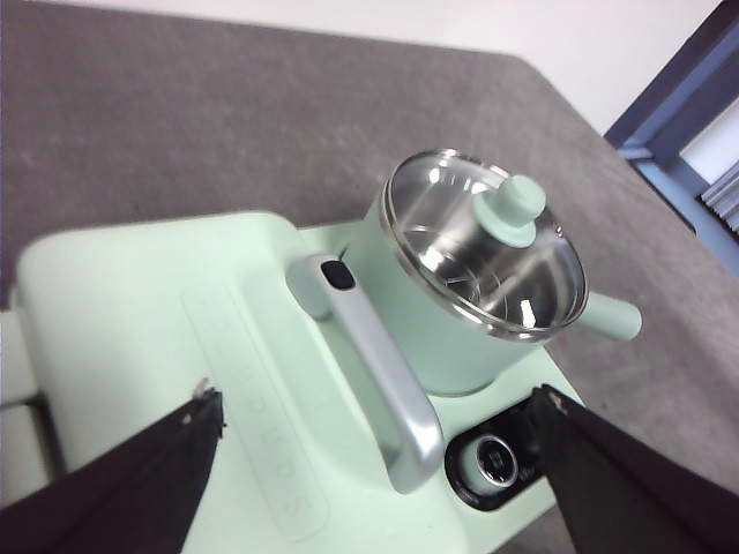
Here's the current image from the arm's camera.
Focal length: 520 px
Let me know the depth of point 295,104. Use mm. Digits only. 602
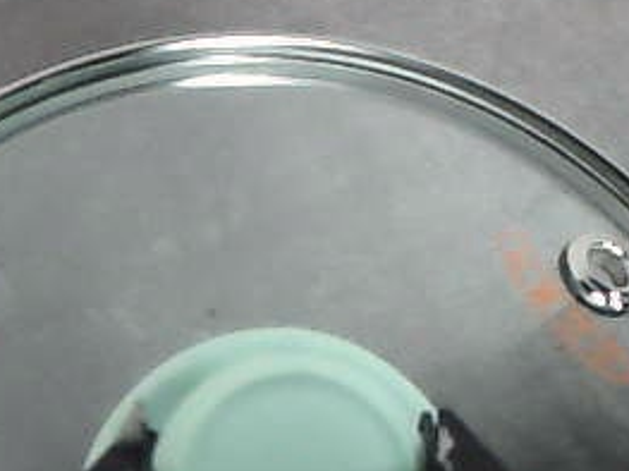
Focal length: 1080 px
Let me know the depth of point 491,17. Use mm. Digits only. 446
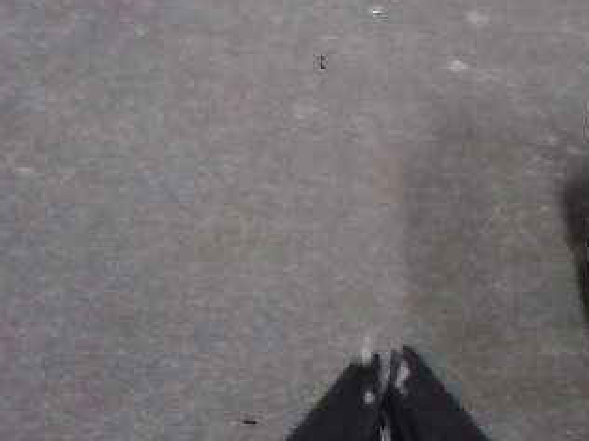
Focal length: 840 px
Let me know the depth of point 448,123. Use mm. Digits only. 405
